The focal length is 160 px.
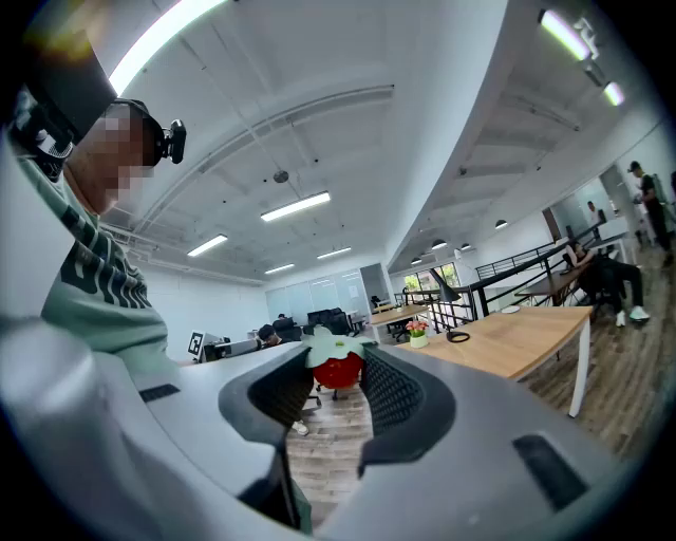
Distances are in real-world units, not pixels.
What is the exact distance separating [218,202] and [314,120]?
8.192 feet

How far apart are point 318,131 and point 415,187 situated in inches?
65.90

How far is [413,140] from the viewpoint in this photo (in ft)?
4.890

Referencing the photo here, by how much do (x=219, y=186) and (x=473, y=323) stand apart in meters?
4.104

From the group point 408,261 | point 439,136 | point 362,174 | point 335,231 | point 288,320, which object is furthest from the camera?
point 408,261

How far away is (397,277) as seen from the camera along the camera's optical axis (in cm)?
753.3

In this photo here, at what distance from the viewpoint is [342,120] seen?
185.5cm

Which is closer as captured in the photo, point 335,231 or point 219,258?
point 219,258

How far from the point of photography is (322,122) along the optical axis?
5.958 ft

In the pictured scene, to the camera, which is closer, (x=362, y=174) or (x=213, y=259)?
(x=362, y=174)

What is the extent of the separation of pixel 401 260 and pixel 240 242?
22.650 ft

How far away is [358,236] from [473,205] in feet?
17.143

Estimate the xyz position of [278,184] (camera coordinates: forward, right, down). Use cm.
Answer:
(287.6, -123.1, -168.6)

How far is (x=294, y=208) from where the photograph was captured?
2470 millimetres

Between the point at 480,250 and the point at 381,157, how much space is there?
335.49 inches

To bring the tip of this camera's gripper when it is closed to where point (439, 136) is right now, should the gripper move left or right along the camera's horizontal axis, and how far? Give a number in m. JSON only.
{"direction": "right", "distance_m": 0.922}

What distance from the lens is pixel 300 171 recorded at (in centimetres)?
271.4

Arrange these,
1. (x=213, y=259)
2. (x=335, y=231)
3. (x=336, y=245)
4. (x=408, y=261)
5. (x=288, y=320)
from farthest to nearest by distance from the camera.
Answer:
(x=408, y=261), (x=336, y=245), (x=335, y=231), (x=213, y=259), (x=288, y=320)

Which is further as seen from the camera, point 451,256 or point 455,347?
point 451,256

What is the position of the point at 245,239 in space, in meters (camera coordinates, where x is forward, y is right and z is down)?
(4.591, -2.982, -0.912)

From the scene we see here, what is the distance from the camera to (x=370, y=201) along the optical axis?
13.990 feet

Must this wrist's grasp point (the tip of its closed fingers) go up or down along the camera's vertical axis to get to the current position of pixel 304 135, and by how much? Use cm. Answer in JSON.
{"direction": "up", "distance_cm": 207.1}

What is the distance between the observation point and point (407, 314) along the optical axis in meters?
2.414

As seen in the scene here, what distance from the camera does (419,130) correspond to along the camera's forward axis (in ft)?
4.219

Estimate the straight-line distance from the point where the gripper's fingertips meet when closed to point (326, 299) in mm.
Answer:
6300

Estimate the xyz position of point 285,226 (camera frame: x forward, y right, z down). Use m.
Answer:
(4.531, -1.602, -1.235)

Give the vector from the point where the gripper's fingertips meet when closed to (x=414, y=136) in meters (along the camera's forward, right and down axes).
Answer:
(1.338, 0.885, -1.588)
